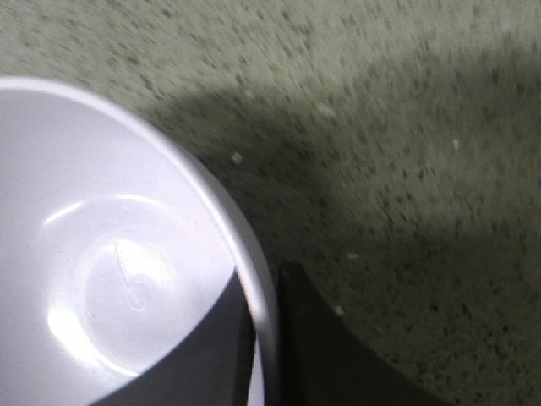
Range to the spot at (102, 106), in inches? 3.9 in
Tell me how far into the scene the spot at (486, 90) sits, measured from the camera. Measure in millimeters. 127 mm
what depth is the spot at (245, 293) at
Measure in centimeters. 9.5 cm
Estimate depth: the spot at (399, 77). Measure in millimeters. 135 mm
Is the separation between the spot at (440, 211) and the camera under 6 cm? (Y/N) N
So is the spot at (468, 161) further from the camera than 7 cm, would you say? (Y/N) Y
